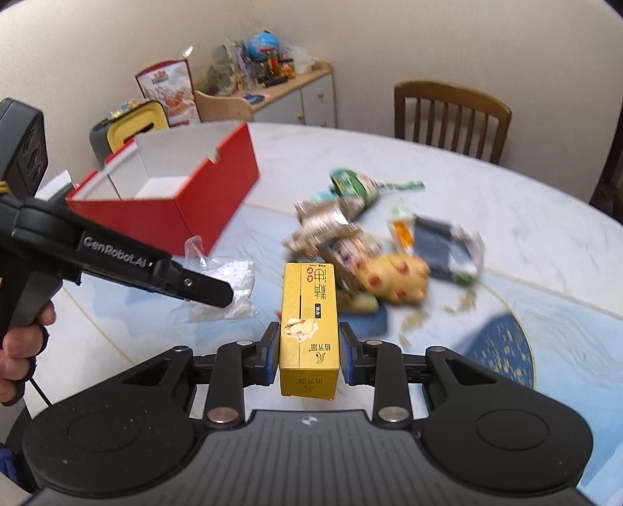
Does the point at (443, 271) appear closer to the camera than the point at (501, 54) in this picture? Return a boolean.
Answer: True
Depth of the point at (491, 229) minus depth of the point at (203, 325)?
Answer: 5.5 cm
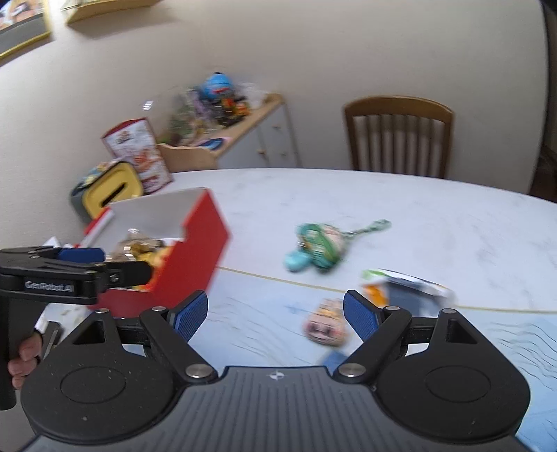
Does the point at (297, 76) appear closer to the camera than the point at (365, 244) in this picture? Return a boolean.
Answer: False
Depth of the point at (307, 139) minus depth of the point at (459, 259)?
Answer: 88.9 cm
